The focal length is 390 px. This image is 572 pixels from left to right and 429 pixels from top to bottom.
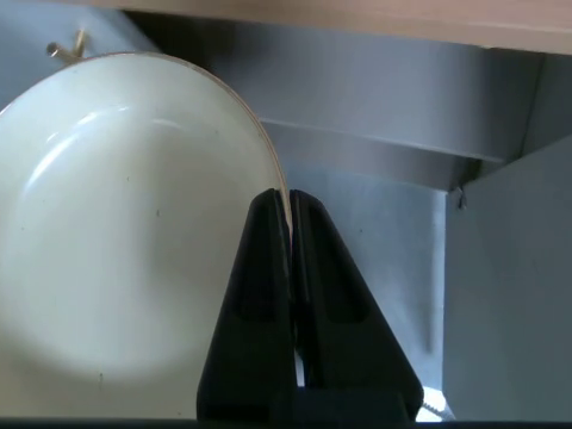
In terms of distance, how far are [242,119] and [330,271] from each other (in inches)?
2.86

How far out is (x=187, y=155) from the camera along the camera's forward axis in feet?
0.53

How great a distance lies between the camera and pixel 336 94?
1.785 ft

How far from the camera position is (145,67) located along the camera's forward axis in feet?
0.49

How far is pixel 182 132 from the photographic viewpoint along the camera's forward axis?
0.16 metres

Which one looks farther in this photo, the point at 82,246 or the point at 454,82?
the point at 454,82

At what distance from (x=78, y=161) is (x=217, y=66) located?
1.484ft

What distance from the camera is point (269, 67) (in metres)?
0.56

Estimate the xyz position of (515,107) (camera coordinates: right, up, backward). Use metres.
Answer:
(0.280, 0.131, -0.499)

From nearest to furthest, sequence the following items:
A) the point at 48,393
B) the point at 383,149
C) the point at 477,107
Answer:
the point at 48,393, the point at 477,107, the point at 383,149

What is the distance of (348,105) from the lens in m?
0.54

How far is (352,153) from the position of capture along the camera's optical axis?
802 mm

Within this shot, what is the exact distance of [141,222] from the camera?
168 mm

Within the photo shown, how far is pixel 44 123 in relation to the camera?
162 millimetres

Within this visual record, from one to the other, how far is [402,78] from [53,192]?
1.557 feet

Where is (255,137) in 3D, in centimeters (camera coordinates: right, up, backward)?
(-1.1, 2.7, -13.9)

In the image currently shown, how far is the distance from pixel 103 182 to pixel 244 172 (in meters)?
0.07

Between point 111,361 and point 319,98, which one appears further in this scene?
point 319,98

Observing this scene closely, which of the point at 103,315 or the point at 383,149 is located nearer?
the point at 103,315

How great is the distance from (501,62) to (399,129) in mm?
143

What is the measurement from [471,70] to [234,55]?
1.050 ft

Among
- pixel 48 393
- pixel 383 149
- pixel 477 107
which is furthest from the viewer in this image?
pixel 383 149

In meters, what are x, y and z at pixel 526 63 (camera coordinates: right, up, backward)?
(0.291, 0.184, -0.496)
